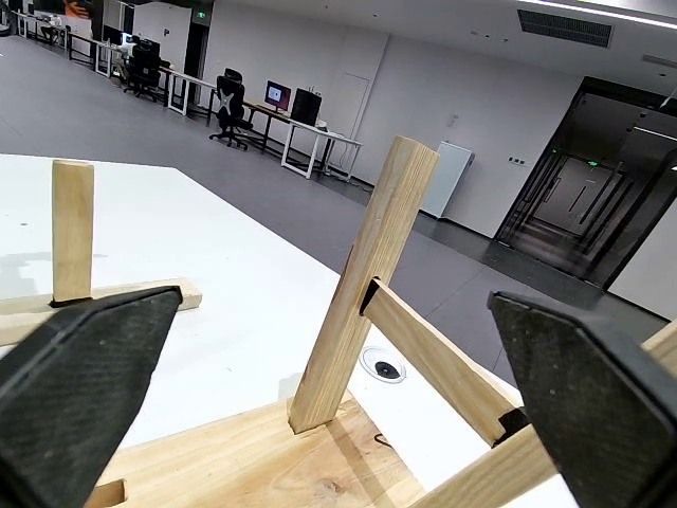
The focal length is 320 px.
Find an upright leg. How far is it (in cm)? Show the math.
Position in the image: (363, 284)
Endpoints: (308, 429), (418, 141)
Span in pixels = sqrt((418 - 308)^2 + (429 - 141)^2) = 308 px
Physical span: about 21.2 cm
Depth = focal length * physical span / span in pixels = 320 * 21.2 / 308 = 22.0 cm
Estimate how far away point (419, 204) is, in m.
0.218
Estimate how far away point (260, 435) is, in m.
0.224
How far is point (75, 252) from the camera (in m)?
0.265
